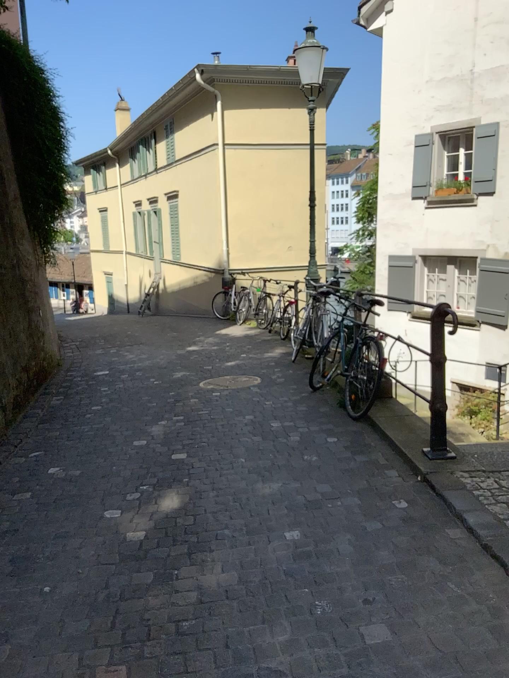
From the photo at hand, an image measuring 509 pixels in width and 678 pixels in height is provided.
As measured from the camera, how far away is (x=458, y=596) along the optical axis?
222 cm

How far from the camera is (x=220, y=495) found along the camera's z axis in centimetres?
332

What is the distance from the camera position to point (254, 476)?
11.7ft

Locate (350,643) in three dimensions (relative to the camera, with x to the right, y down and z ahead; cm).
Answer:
(33, 108, 200)

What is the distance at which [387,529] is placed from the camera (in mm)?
2773

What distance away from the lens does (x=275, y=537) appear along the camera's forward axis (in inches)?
110

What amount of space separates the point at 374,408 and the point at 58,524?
2.71 meters

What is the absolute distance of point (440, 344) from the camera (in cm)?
340

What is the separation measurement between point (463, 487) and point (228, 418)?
229 centimetres

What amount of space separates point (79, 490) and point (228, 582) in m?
1.47

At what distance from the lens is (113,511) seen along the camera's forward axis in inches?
126

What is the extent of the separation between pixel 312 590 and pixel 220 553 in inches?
20.8

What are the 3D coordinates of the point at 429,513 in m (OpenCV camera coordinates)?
(0.88, 0.90, 2.89)

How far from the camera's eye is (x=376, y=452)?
3842 mm

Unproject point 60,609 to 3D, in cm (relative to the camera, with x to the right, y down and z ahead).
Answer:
(-79, 111, 233)

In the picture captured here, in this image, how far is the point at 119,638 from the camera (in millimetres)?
2119
